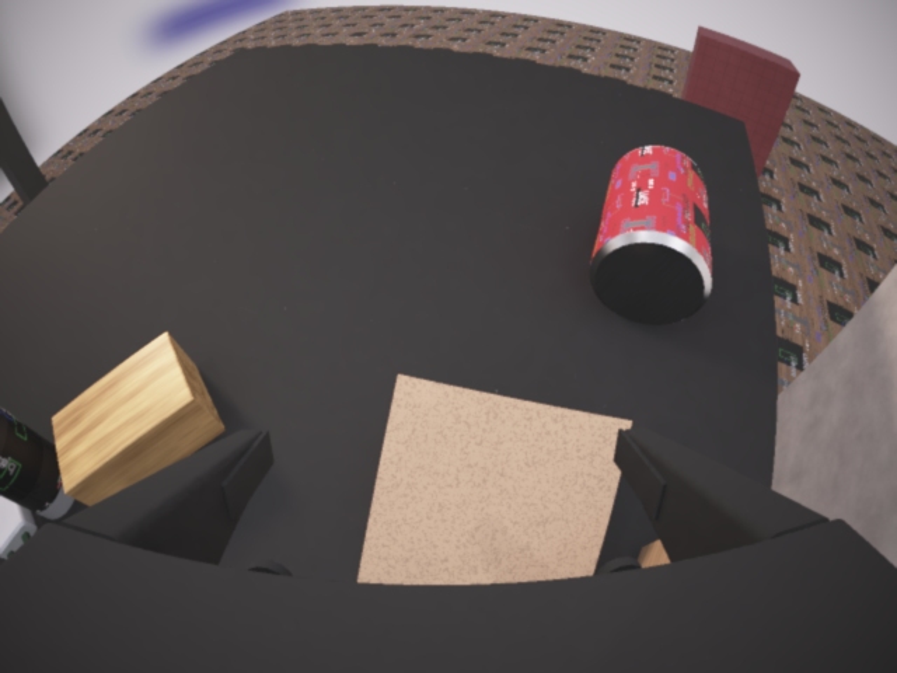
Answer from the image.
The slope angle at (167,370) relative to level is 0 degrees.
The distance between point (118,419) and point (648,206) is 31.8 centimetres.
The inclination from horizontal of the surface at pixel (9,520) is 0 degrees.
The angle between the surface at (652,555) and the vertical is 0 degrees.
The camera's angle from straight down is 36 degrees.
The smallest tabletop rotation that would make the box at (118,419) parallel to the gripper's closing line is 39 degrees.
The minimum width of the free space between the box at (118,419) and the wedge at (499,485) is 10.3 centimetres.
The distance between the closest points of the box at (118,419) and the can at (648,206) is 23.2 centimetres.
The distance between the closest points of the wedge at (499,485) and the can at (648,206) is 9.5 centimetres.
